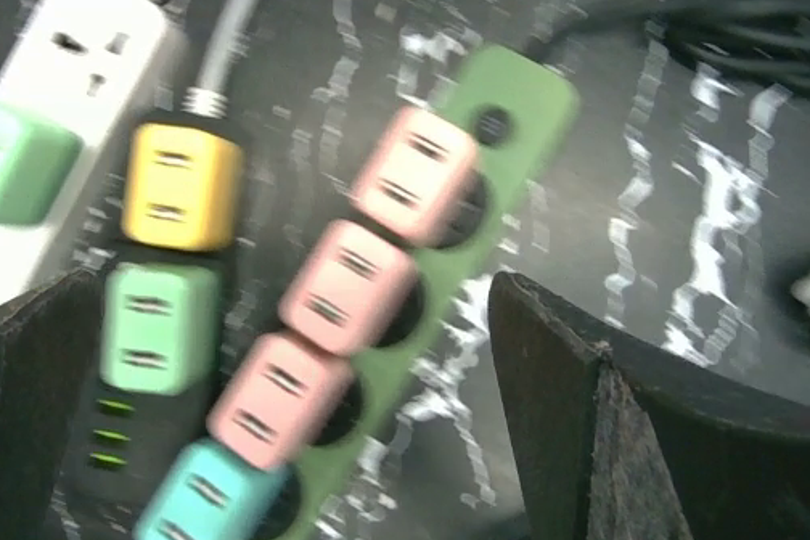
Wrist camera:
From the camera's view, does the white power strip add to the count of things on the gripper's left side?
Yes
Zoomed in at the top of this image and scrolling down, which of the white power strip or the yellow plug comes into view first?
The white power strip
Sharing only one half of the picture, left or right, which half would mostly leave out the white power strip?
Right
